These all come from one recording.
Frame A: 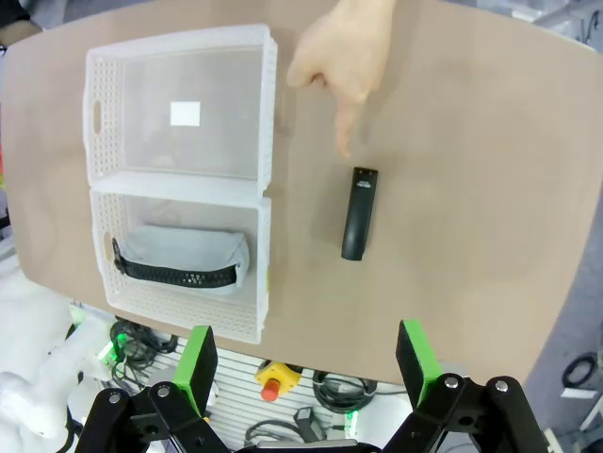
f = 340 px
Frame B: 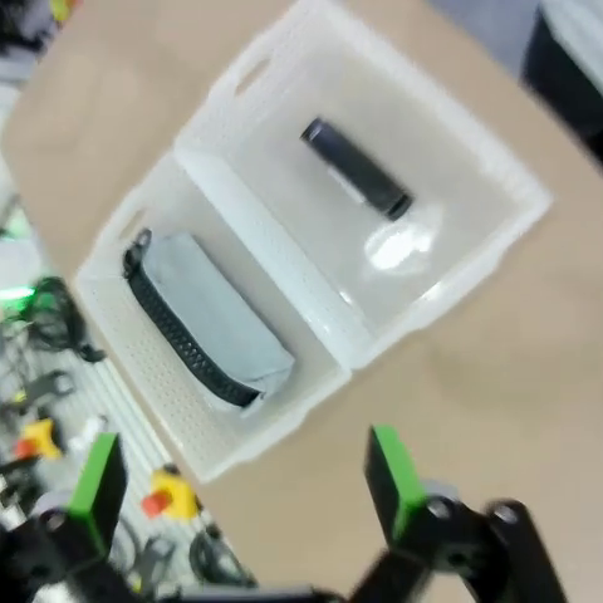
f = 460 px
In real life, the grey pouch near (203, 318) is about 19.4 cm long.
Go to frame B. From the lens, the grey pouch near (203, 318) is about 49.7 cm away.
